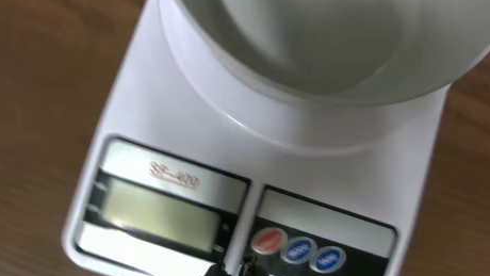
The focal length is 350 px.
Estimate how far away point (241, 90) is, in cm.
15.6
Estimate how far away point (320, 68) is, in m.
0.147
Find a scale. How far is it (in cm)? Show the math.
Location: (230, 175)
Edges: (102, 114), (413, 221)
Size in the image = √((413 - 102)² + (221 - 114)²) = 329 px
Physical size ≈ 15.1 cm
Distance = focal length · physical size / size in the image = 350 · 15.1 / 329 = 16.1 cm
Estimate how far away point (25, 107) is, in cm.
17.4
